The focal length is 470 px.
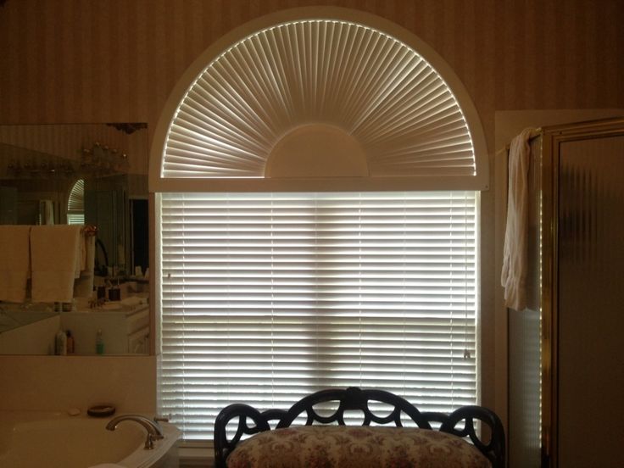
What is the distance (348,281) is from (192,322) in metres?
0.82

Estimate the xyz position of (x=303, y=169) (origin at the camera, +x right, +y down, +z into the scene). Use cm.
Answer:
(-4, -31, 230)

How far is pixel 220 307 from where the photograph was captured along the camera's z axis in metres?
2.39

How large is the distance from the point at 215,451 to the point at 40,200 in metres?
1.50

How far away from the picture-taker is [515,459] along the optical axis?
2113 millimetres

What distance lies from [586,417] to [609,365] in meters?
0.20

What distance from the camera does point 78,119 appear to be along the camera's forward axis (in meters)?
2.37

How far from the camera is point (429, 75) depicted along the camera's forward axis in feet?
7.48

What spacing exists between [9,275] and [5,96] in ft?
2.98

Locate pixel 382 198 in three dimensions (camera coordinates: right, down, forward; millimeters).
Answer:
(351, -175, 2344)

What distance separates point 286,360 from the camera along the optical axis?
237 cm

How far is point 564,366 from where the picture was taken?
1678mm

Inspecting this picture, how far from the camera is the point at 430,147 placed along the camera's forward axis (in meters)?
2.29

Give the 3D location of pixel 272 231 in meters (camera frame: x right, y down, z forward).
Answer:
(-0.20, -0.01, 2.37)

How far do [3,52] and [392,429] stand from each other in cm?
263

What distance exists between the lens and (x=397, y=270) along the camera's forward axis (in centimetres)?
233

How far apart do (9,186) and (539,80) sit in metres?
2.65

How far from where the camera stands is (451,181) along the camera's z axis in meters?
2.24
